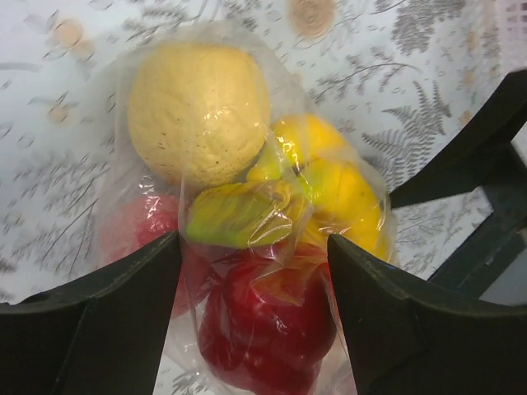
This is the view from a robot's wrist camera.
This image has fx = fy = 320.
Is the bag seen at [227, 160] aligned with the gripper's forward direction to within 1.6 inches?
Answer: yep
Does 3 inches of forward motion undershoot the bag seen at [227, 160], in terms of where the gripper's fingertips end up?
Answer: nope
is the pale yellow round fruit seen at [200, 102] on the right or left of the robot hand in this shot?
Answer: left
